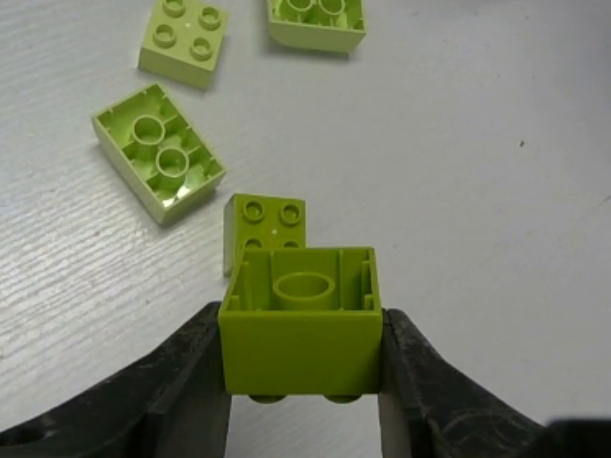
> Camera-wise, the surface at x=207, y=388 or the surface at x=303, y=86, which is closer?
The surface at x=207, y=388
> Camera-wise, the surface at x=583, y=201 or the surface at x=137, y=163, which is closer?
The surface at x=137, y=163
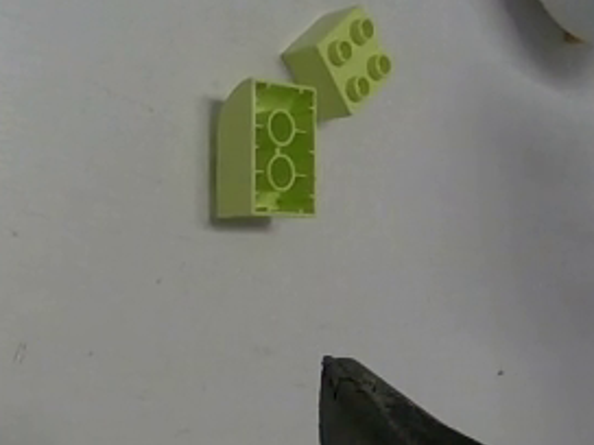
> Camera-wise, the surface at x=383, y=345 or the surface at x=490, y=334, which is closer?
The surface at x=383, y=345
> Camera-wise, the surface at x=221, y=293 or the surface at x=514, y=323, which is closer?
The surface at x=221, y=293
